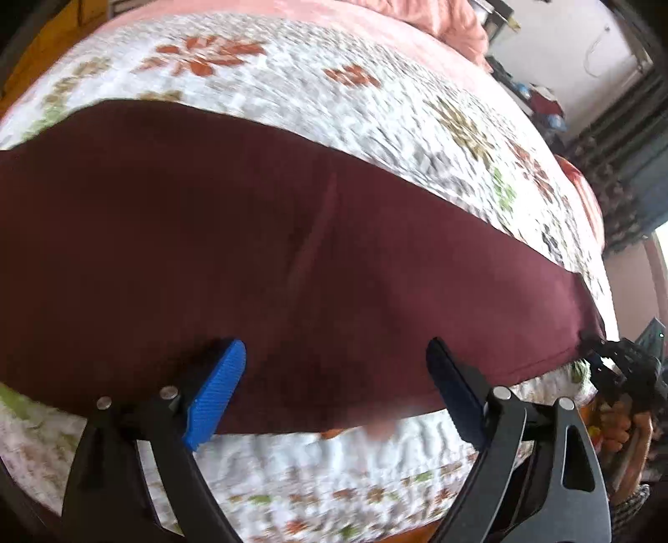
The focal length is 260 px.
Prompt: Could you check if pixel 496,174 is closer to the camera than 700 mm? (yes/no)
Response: yes

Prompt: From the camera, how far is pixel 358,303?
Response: 14.2 cm

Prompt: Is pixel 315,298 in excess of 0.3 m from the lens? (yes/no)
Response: no

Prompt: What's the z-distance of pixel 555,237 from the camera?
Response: 30.9 cm

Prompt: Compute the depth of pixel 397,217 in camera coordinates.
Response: 17.2 cm

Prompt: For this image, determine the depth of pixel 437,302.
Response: 15.9 cm

